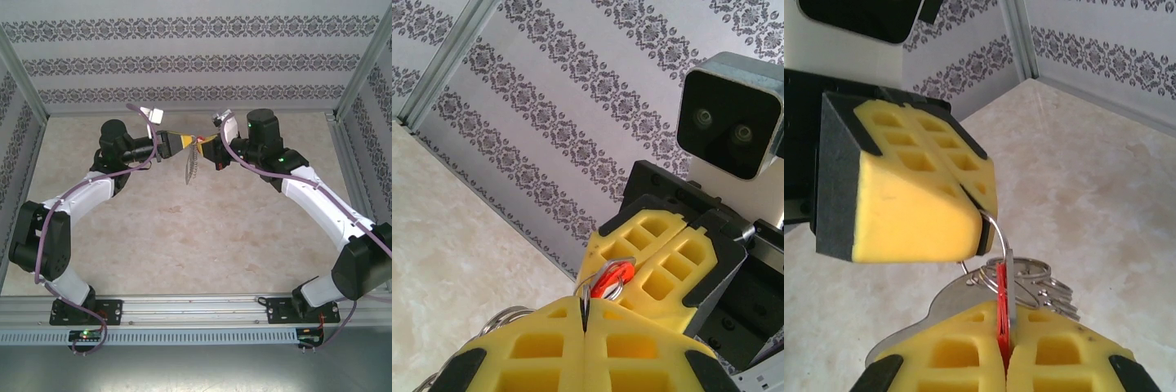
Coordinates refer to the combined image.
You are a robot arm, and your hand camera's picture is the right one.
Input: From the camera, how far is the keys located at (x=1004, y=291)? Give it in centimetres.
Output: Roughly 7.7 cm.
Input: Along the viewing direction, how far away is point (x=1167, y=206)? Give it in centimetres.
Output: The depth is 41.9 cm.
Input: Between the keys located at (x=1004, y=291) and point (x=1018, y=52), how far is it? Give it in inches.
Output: About 31.0 in, straight-line.
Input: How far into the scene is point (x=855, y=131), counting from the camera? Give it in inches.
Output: Depth: 3.9 in.
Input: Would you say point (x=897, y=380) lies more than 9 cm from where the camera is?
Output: No.
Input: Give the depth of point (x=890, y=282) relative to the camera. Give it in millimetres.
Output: It's roughly 495 mm from the lens.
